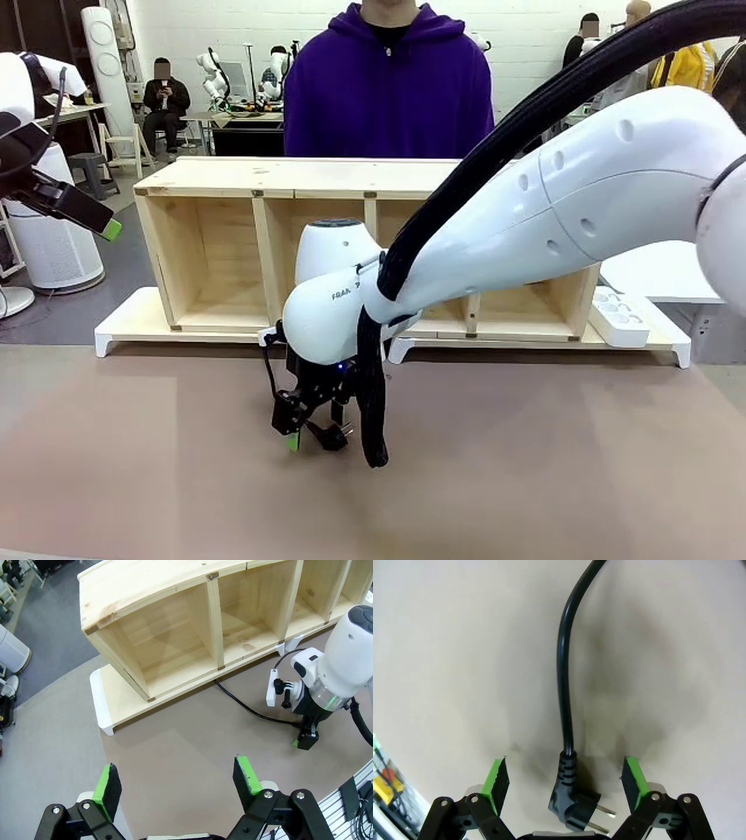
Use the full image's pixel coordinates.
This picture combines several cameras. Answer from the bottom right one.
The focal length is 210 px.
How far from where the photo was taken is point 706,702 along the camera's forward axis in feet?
0.405

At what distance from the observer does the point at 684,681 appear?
4.82 inches

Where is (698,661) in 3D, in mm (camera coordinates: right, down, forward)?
(92, -28, 116)

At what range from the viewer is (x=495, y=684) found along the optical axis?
0.481ft

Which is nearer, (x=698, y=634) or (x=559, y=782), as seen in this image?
(x=698, y=634)

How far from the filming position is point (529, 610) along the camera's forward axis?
12.6cm

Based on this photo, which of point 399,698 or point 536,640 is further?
point 399,698

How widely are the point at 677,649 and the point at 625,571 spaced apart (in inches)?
2.34

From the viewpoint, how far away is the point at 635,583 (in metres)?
0.109

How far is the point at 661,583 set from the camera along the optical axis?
4.16 inches

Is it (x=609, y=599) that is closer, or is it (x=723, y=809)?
(x=609, y=599)

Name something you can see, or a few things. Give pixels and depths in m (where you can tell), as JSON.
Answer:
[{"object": "plug", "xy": [575, 807], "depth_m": 0.140}, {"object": "cord", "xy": [565, 671]}]

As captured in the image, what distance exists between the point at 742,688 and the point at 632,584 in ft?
0.361

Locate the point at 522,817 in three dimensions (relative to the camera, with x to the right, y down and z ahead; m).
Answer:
(-0.037, 0.113, 0.188)

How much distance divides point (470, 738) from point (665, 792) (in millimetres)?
150

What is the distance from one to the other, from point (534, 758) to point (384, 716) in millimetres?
187

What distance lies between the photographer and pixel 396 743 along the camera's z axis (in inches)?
7.56

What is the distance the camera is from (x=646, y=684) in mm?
128
